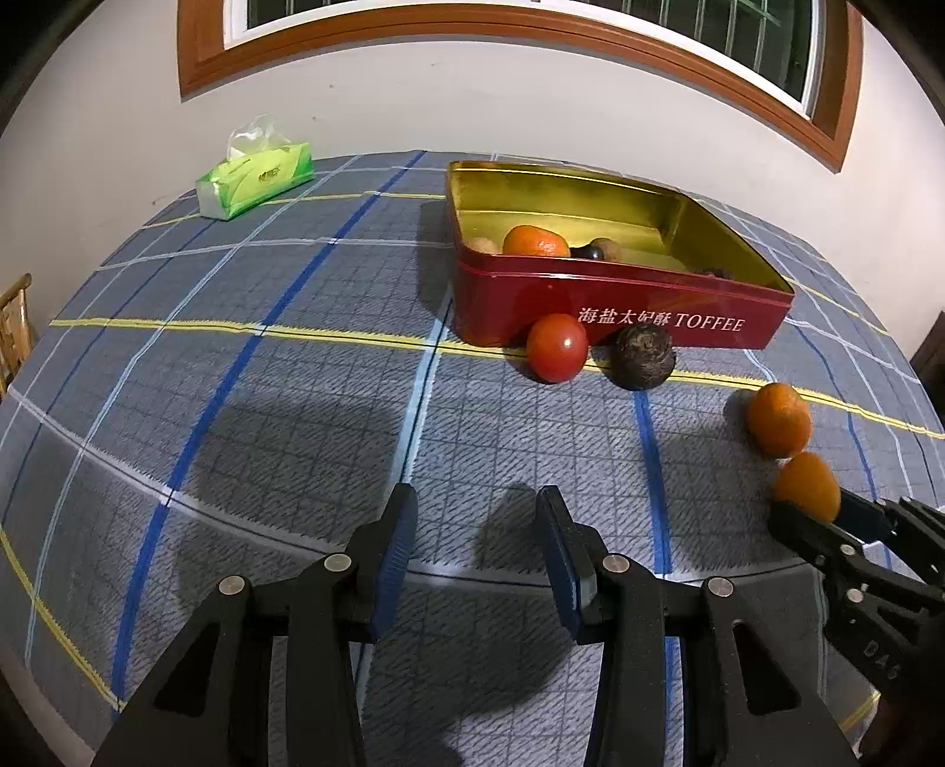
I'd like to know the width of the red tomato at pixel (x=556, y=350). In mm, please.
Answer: 28 millimetres
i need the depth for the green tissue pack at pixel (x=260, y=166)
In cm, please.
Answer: 29.6 centimetres
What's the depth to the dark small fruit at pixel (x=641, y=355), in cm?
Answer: 16.1 centimetres
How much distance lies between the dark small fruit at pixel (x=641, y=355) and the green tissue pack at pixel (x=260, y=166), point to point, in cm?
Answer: 42.7 centimetres
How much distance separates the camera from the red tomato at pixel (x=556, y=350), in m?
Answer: 0.154 metres
